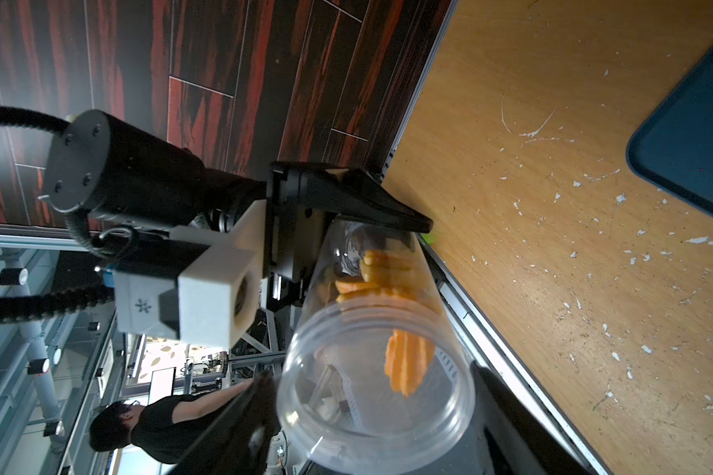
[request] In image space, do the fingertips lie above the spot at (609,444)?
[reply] yes
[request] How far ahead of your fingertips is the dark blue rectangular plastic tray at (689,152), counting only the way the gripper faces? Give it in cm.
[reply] 21.7
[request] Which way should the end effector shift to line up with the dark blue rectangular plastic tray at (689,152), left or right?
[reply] right
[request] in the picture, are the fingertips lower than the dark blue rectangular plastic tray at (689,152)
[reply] yes
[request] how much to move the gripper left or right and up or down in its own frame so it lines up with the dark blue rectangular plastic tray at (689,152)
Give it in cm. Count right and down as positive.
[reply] 32.0, -3.0
